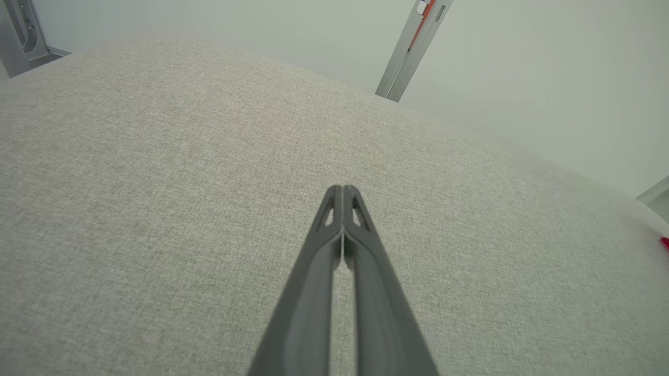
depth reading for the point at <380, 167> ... 25.4 cm
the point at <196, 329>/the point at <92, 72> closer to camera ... the point at <196, 329>
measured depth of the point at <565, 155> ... 77.2 cm
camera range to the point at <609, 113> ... 67.9 cm
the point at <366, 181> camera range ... 23.2 cm
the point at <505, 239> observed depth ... 23.5 cm
